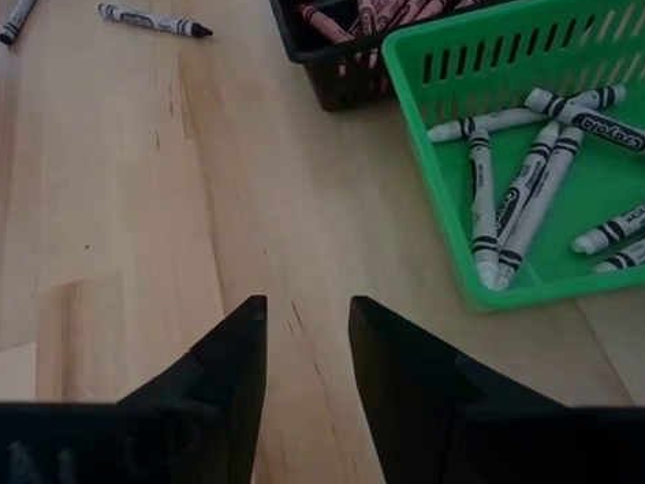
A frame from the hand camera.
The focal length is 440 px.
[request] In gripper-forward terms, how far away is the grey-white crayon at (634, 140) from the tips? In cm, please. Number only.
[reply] 8.9
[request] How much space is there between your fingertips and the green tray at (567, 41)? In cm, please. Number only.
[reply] 16.6
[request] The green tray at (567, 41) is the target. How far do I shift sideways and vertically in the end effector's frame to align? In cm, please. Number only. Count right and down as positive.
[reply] (11.1, -7.1)
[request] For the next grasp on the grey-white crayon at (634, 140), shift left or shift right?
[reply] right
